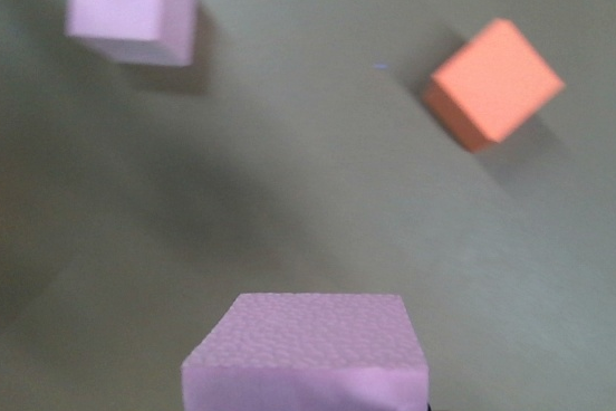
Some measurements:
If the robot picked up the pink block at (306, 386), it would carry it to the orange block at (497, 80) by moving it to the right in the frame.
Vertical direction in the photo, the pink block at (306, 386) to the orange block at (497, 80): up.
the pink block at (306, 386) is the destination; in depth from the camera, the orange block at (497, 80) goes closer
